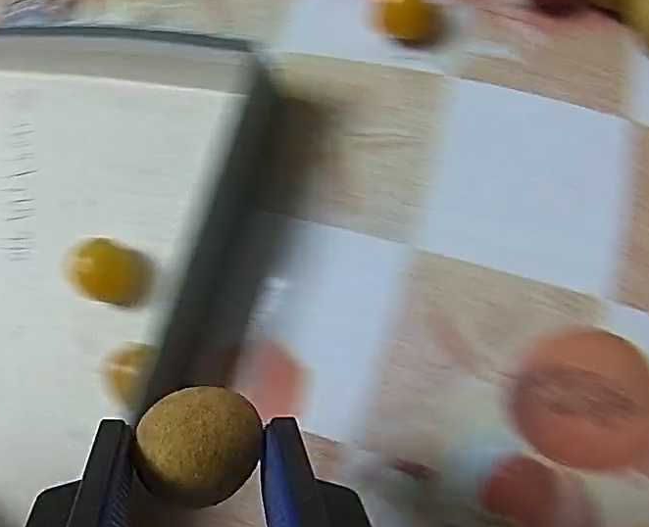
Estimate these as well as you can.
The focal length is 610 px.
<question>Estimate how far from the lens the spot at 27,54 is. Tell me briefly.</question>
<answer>The distance between the lens and the spot at 27,54 is 8.8 inches.</answer>
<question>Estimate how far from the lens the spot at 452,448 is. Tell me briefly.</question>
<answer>The distance between the lens and the spot at 452,448 is 6.7 inches.</answer>
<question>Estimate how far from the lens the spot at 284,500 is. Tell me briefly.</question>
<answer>The distance between the lens and the spot at 284,500 is 3.6 inches.</answer>
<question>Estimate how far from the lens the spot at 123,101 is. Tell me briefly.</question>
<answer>The distance between the lens and the spot at 123,101 is 8.7 inches.</answer>
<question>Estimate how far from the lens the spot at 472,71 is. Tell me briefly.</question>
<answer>The distance between the lens and the spot at 472,71 is 7.9 inches.</answer>
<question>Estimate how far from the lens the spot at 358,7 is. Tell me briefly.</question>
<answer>The distance between the lens and the spot at 358,7 is 8.5 inches.</answer>
